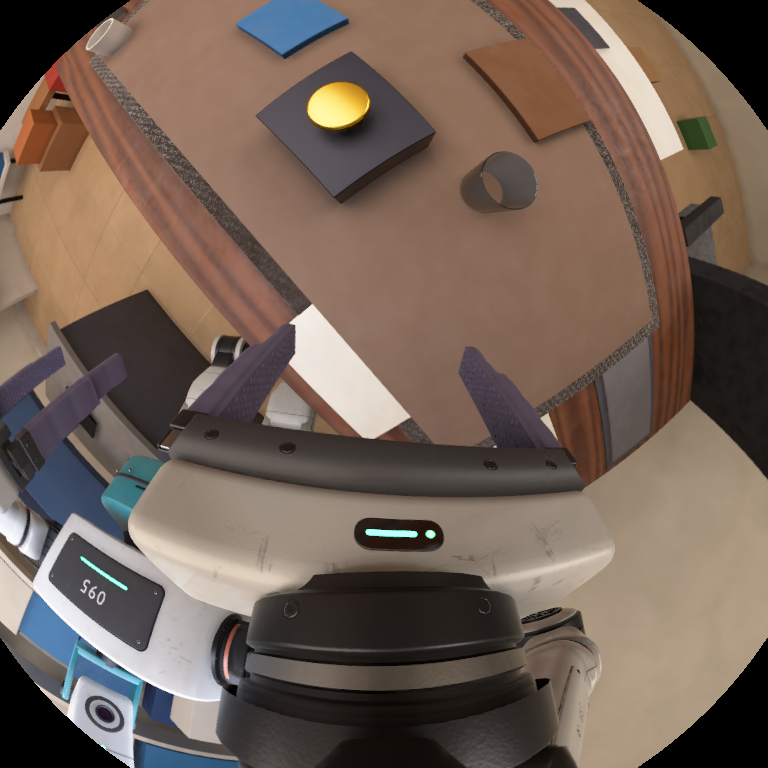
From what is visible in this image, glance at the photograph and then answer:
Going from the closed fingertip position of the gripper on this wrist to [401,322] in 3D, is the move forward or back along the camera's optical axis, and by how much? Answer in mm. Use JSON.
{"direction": "forward", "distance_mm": 201}

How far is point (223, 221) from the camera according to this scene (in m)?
0.319

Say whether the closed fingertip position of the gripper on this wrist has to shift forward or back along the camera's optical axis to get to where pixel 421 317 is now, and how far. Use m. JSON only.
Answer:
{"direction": "forward", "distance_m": 0.197}

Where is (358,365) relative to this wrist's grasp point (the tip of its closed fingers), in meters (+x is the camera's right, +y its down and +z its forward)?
(-0.038, -0.003, 0.236)

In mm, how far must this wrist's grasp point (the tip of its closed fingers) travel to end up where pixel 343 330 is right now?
221

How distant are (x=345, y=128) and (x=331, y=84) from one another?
6.5 cm

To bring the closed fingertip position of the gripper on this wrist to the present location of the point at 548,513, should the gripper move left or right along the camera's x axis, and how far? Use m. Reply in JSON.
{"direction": "right", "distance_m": 0.047}

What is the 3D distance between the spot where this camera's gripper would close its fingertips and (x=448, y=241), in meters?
0.242

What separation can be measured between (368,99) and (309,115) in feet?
0.212

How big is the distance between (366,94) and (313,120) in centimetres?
6.4

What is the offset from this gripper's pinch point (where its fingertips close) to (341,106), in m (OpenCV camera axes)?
(-0.042, -0.265, -0.022)

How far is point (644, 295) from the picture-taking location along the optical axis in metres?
0.364

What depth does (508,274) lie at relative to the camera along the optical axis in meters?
0.368

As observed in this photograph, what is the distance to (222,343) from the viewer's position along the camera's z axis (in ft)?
2.493

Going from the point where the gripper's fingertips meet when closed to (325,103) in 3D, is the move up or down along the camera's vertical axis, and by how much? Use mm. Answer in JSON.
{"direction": "up", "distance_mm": 270}

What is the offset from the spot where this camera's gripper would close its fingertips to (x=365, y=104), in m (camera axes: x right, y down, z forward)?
(-0.016, -0.266, -0.023)

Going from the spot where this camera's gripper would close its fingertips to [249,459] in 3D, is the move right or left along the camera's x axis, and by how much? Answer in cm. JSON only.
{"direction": "left", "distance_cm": 3.2}

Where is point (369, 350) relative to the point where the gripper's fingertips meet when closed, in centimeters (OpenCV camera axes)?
(-2.0, -2.6, 22.3)

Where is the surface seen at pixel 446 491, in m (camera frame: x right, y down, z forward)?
(0.016, 0.027, 0.065)

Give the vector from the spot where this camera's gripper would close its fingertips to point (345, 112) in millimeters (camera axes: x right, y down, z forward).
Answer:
(-37, -257, -18)
